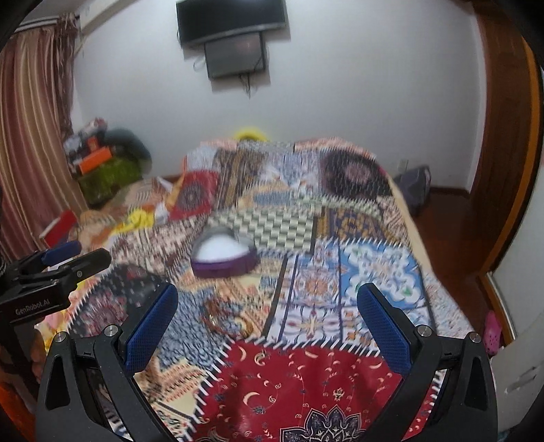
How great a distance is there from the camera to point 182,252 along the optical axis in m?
0.361

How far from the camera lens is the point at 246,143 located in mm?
883

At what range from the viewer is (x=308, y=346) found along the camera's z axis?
185mm

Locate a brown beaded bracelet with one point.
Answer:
[222, 316]

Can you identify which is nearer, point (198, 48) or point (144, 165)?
point (198, 48)

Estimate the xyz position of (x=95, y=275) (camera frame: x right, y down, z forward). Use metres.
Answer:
(-0.339, 0.104, 0.295)

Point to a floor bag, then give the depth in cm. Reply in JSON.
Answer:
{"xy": [415, 184], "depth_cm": 123.0}

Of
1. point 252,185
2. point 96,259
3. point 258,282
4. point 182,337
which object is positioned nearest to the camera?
point 96,259

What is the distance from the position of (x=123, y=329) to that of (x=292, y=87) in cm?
151.1

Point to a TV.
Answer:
[231, 19]

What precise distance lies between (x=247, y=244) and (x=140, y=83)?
69.31 inches

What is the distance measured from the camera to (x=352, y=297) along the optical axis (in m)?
0.250

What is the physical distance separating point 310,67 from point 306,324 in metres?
1.467

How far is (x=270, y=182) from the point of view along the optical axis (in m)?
0.649

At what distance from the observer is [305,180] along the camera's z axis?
690 mm

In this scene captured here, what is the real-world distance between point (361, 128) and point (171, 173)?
1.579m

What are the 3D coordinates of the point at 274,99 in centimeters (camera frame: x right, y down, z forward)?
(2.3, -83.3, 129.1)

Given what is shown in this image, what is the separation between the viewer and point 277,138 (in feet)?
4.790

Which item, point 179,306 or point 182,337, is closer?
point 182,337

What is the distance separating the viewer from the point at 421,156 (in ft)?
4.491
